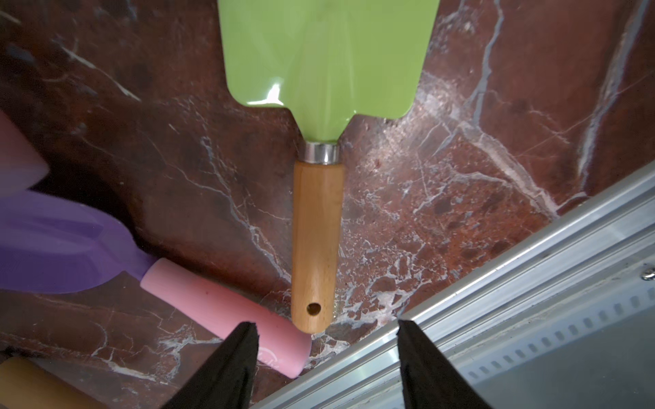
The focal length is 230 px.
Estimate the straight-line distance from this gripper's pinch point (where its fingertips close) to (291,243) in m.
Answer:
0.053

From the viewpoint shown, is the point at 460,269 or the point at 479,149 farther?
the point at 460,269

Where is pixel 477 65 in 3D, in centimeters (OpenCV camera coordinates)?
(6.3, -5.4, 9.6)

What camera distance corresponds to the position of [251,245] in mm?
135

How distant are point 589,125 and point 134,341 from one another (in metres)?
0.308

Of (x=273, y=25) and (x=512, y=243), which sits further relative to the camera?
(x=512, y=243)

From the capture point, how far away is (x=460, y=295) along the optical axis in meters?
0.163

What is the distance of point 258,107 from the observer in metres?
0.099

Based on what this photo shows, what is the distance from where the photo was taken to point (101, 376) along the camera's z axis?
0.631 feet

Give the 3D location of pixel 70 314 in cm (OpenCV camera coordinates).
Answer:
(-17.3, 7.0, 15.5)

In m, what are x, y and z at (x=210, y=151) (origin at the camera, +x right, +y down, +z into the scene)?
(-0.054, -0.023, 0.107)

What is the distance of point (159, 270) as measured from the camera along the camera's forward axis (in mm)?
124

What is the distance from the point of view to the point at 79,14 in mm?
81

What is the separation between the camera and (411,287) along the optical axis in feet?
0.521

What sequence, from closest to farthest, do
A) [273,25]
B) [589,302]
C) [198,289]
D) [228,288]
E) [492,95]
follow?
1. [273,25]
2. [492,95]
3. [198,289]
4. [228,288]
5. [589,302]

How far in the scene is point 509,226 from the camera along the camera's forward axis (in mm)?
137

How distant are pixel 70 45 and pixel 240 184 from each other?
2.99 inches

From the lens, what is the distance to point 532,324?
0.593ft

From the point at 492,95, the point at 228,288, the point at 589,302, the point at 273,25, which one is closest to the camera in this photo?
the point at 273,25

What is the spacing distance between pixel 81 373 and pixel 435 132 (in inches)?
12.27

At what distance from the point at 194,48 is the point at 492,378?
1.078 ft

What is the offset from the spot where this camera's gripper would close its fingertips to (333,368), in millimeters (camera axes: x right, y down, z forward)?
(7, 86, 108)

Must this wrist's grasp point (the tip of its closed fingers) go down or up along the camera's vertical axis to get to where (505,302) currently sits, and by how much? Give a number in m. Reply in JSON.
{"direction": "down", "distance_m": 0.019}

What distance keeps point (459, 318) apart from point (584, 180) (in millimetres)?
114

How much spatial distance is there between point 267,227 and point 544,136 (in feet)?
0.482

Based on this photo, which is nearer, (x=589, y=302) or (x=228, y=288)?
(x=228, y=288)

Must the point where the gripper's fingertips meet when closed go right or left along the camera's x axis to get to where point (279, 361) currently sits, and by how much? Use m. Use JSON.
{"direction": "left", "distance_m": 0.027}
